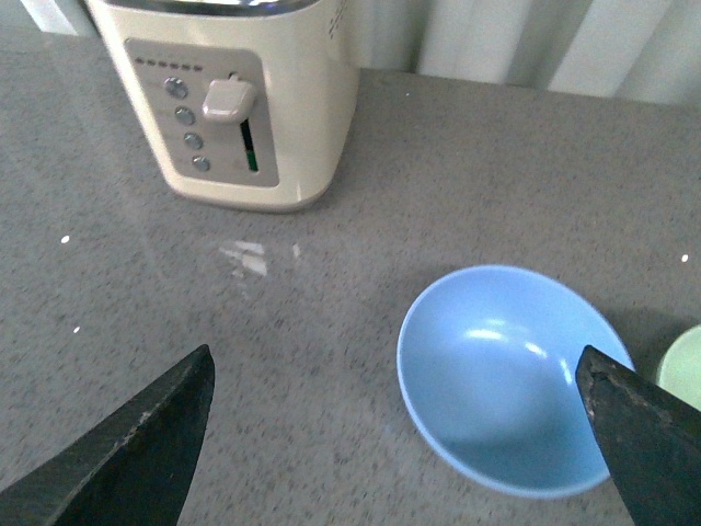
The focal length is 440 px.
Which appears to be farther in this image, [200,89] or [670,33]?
[670,33]

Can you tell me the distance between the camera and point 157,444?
7.5 cm

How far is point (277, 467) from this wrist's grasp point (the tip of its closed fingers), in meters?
0.192

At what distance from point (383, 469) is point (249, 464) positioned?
81 millimetres

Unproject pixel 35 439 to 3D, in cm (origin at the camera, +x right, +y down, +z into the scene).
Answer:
(-19.4, 10.5, 26.7)

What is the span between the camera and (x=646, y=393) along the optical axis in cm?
8.2

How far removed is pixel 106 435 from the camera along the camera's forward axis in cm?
7.0

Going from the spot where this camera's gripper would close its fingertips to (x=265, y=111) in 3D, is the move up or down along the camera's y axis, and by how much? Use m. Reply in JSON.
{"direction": "up", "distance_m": 0.122}

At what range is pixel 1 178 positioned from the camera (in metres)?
0.410

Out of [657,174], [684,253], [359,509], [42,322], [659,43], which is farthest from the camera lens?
[659,43]

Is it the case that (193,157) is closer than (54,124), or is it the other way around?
(193,157)

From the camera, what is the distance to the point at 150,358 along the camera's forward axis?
30.0cm

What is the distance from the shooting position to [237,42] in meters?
0.244

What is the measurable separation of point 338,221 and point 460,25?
27.1cm

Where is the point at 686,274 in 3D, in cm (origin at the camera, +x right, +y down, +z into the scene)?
(27.4, 0.4, 35.3)

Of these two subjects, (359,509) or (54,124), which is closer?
(359,509)

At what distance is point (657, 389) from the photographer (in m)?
0.084

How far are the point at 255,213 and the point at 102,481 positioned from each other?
33.4 centimetres

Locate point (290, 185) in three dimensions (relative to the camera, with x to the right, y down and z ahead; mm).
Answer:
(-46, -64, 336)

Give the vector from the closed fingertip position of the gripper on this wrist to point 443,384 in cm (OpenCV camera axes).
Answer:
(5.0, 5.2, 17.6)

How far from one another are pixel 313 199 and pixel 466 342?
0.168 metres

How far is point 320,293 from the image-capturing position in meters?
0.335

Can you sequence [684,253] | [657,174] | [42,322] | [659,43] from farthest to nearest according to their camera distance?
[659,43]
[657,174]
[684,253]
[42,322]

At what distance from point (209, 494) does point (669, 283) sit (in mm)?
370

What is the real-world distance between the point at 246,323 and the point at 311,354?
0.054 m

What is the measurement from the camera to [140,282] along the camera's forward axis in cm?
33.9

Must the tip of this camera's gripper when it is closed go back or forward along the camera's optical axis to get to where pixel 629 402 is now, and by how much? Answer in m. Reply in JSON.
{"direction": "back", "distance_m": 0.018}
